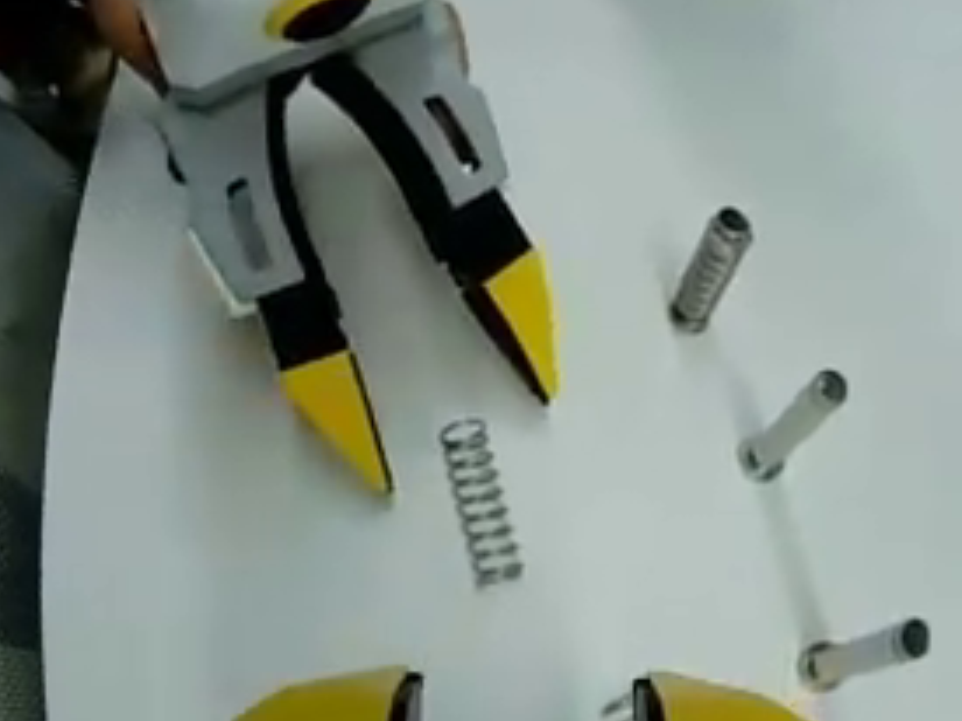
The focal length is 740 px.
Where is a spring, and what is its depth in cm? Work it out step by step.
Position in the image: (477, 498)
Endpoints: (461, 420), (501, 583)
Apparent size = sqrt((501 - 461)^2 + (583 - 420)^2) = 168 px
Real size: about 5.6 cm
Depth = focal length * real size / apparent size = 740 * 5.6 / 168 = 24.7 cm
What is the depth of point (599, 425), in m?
0.254
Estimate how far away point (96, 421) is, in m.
0.238
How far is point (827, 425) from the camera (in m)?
0.260
